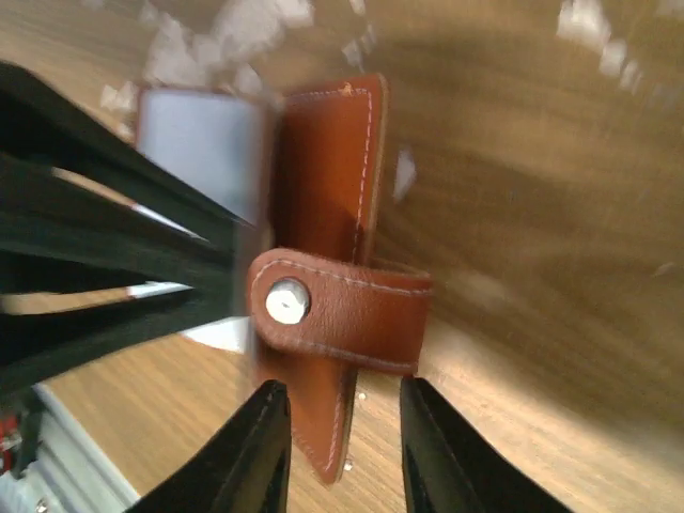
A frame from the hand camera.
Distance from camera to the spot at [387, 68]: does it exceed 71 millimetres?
Yep.

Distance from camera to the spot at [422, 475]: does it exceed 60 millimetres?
Yep.

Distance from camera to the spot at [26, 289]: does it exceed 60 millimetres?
Yep.

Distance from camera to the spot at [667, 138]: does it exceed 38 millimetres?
Yep.

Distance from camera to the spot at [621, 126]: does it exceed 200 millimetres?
Nope.

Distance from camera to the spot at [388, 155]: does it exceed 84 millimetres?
Yep.

